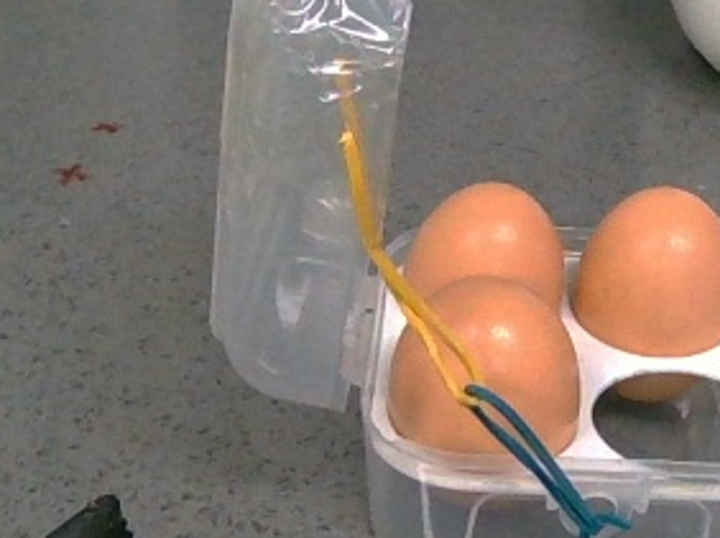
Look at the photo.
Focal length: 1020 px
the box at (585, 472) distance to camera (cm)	20.3
